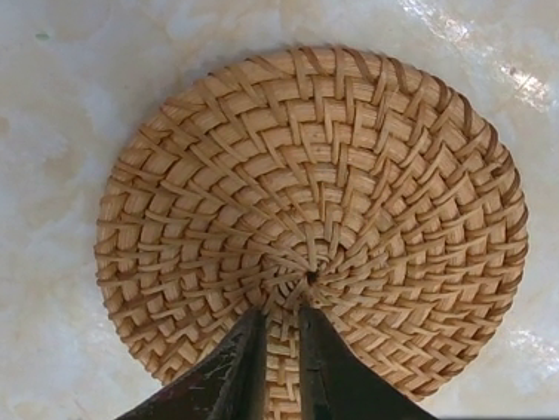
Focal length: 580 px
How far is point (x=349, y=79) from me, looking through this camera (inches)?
Around 5.0 in.
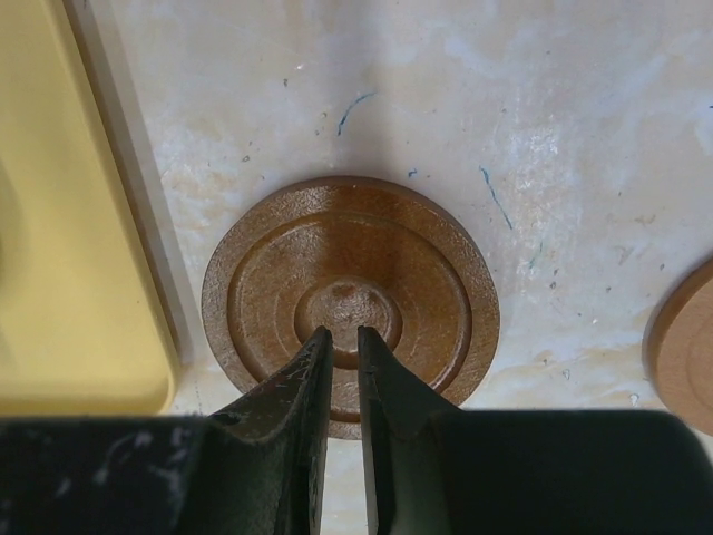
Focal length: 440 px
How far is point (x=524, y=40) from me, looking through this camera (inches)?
Around 4.9 in.
